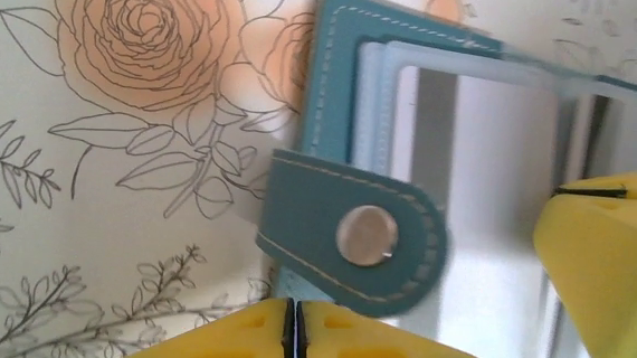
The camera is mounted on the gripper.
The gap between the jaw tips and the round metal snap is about 1.6 inches.
